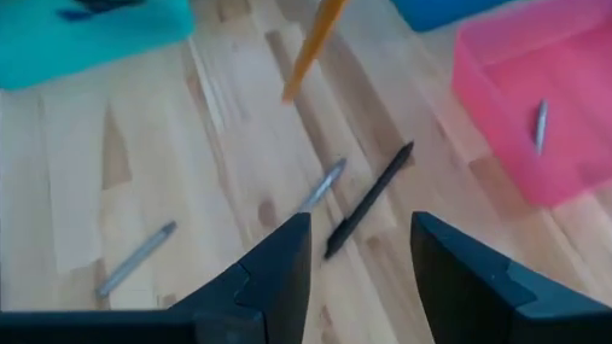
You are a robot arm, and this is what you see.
Estimate how far from the lens the grey crayon at [321, 186] is. Reply in plain English. Answer: 15.0 in, roughly.
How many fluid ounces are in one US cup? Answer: 8 fluid ounces
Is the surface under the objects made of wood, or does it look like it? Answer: Yes, the surface looks like light wood.
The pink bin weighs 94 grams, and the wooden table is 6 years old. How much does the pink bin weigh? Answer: 94 grams
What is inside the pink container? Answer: A thin grey pen-like object is in the pink container.
How far from the black pen at [369, 199] is the spot at pixel [266, 244]? Reply in plain English. Answer: Close to 11.5 in.
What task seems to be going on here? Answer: Sorting pens into bins
